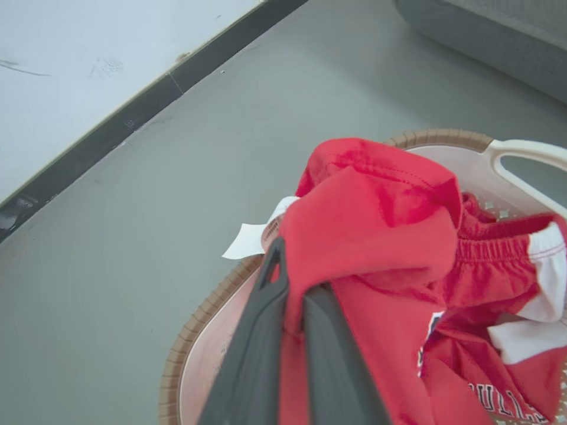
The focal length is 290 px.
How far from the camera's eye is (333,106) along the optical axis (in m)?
0.446

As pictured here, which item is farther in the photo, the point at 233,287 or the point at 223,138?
the point at 223,138

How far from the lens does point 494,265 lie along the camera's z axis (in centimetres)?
18.9

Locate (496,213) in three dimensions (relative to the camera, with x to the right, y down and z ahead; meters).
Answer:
(0.175, 0.001, 0.222)

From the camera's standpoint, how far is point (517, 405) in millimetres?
186

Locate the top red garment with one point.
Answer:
(380, 225)

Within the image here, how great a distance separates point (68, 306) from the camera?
1.310ft

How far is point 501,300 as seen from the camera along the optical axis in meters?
0.212

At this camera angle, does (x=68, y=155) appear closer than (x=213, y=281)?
No

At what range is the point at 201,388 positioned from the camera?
19.3 cm

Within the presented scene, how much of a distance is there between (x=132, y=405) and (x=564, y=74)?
613mm

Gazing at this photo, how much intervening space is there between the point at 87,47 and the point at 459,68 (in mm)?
544

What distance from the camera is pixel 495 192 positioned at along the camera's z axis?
21.0 centimetres

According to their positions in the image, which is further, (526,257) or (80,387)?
(80,387)

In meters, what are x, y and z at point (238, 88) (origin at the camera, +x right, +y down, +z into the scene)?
(-0.078, -0.215, 0.506)

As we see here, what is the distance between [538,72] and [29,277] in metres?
0.744

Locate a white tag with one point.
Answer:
(247, 239)

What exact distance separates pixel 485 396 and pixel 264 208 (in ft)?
1.006

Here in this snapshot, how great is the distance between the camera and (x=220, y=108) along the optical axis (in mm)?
495
